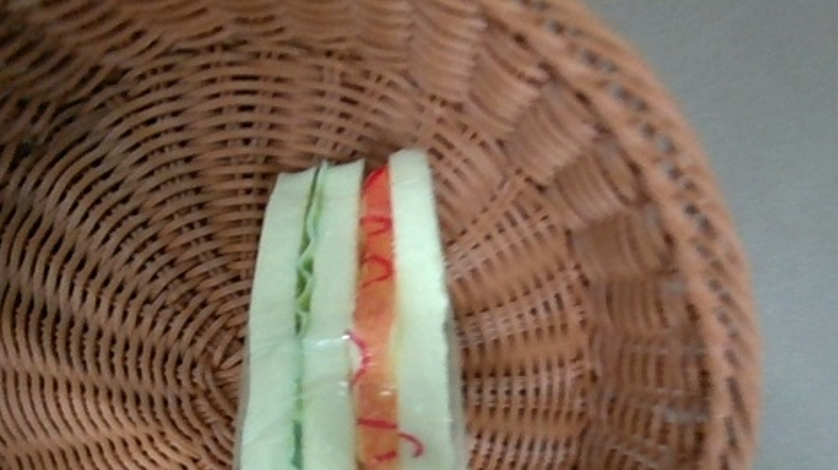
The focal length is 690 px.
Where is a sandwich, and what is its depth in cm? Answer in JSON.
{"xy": [349, 469], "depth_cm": 15.1}
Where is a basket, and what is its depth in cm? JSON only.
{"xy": [617, 221], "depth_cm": 20.0}
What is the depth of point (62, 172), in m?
0.218
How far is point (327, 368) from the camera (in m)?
0.161
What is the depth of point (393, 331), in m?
0.165
